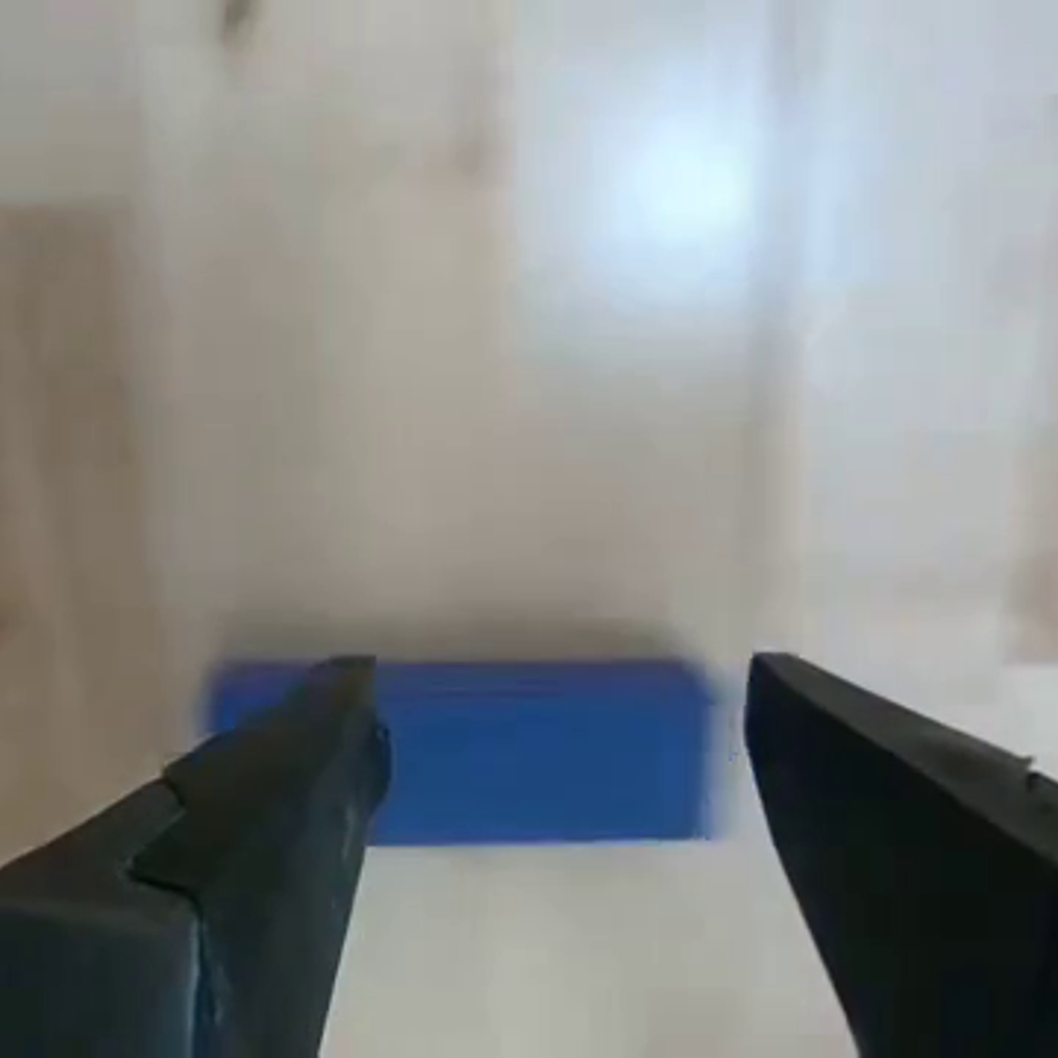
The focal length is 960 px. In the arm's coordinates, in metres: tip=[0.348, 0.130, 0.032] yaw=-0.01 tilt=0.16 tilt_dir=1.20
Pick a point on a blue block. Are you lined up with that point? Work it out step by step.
Blue block: at (545, 747)
Spot straight below the gripper: (543, 597)
Gap right in the image ≈ -0.001 m
Gap up in the image ≈ -0.020 m
Image right, in the arm's axes = (cos(yaw), sin(yaw)) = (cos(-0.01), sin(-0.01)) = (1.000, -0.010)
Image up, in the arm's axes = (-sin(yaw), cos(yaw)) = (0.010, 1.000)
Move = gap right × image right + gap up × image up = -0.001 × (1.000, -0.010) + (-0.020) × (0.010, 1.000) = (-0.001, -0.020) m
Goal = tip + move = (0.348, 0.130) + (-0.001, -0.020) = (0.347, 0.110) m
Distance to move = √((-0.001)² + (-0.020)²) = 0.02002 m
Lined up (within 0.02 m)? 0.02002 ≥ 0.02, so no
